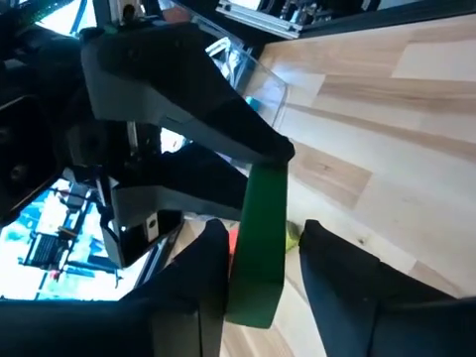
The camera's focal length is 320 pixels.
Measured end to end, the green notched block at pixel [257, 273] is approximately 5.2 centimeters.
The span of the green notched block at pixel [257, 273] from edge to edge is 1.4 centimeters.
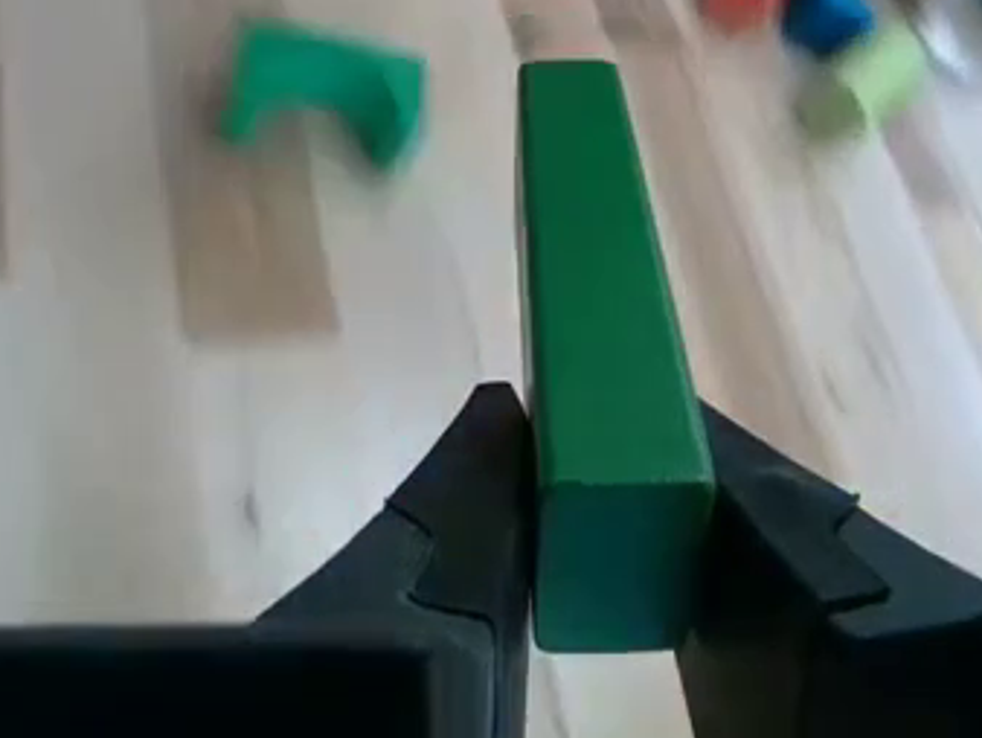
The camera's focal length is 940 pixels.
The span of the green block at pixel [626, 475] from edge to edge is 1.4 centimeters.
